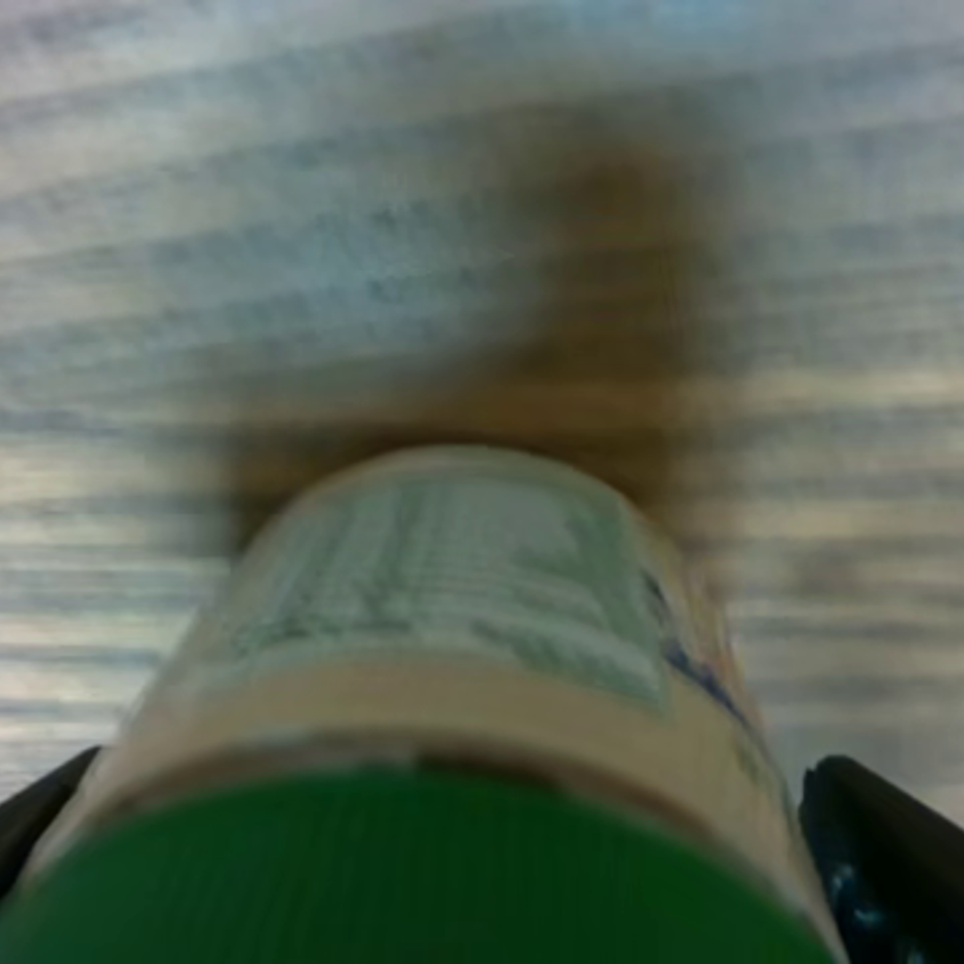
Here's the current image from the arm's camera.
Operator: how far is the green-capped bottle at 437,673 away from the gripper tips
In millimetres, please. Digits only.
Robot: 33
